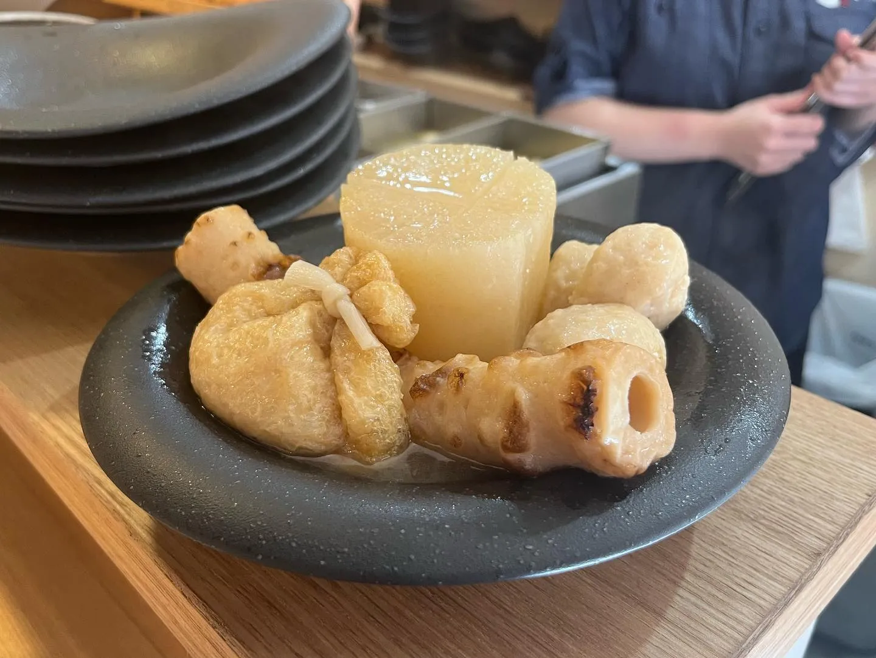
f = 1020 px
Which one is less deep in the scene, the black ceramic plate at (421, 486) or the surface at (13, 97)? Reply in plain English.

Depth-wise, of the black ceramic plate at (421, 486) and the surface at (13, 97), the nearer is the black ceramic plate at (421, 486).

Which one is less deep in the scene, the simmered daikon radish at (458, 241) or the surface at (236, 472)? Reply in plain English.

Depth-wise, of the simmered daikon radish at (458, 241) and the surface at (236, 472), the nearer is the surface at (236, 472).

Which one is less deep in the scene, the surface at (328, 31) or the oden ingredient at (547, 408)? Reply in plain English.

Depth-wise, of the surface at (328, 31) and the oden ingredient at (547, 408), the nearer is the oden ingredient at (547, 408).

Are the camera and the white fish cake at (597, 329) less than 200 mm apart?

no

Say the depth of the surface at (148, 562). Reply in plain English.

By my estimate, the surface at (148, 562) is 294 mm from the camera.

